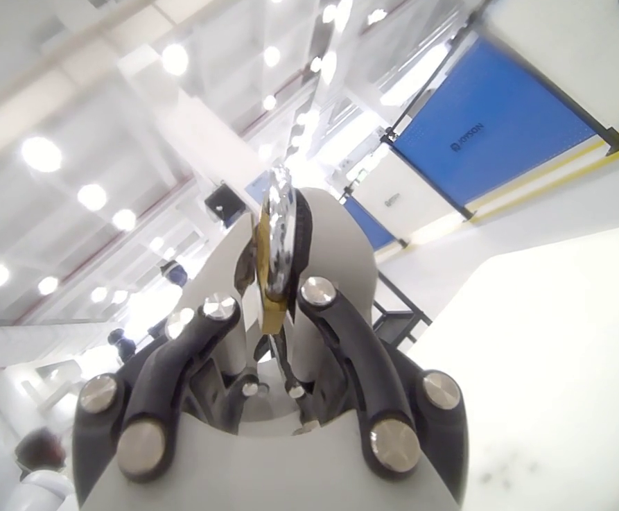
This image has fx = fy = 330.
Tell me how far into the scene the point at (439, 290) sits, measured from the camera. 2.49 meters
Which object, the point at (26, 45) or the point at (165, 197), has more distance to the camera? The point at (165, 197)
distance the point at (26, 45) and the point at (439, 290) 3.66 meters
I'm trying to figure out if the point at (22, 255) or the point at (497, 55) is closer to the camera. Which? The point at (497, 55)
